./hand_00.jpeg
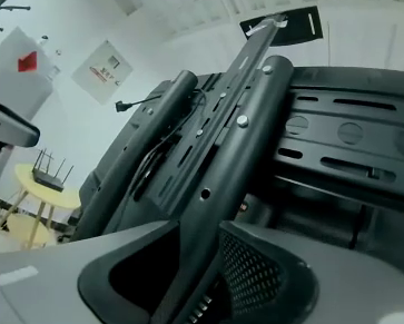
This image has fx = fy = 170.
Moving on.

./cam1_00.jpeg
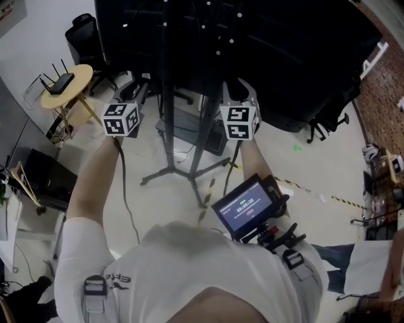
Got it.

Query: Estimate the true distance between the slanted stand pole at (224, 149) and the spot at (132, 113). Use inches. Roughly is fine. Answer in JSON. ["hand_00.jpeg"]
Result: {"answer_in": 83}
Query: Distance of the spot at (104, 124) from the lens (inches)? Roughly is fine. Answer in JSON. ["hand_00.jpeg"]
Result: {"answer_in": 69}
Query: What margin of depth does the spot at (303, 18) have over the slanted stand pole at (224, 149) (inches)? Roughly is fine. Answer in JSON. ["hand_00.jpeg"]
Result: {"answer_in": 6}
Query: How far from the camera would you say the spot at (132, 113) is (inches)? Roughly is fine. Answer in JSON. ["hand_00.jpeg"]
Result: {"answer_in": 78}
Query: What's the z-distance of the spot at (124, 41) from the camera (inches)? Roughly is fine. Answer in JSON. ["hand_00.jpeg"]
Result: {"answer_in": 62}
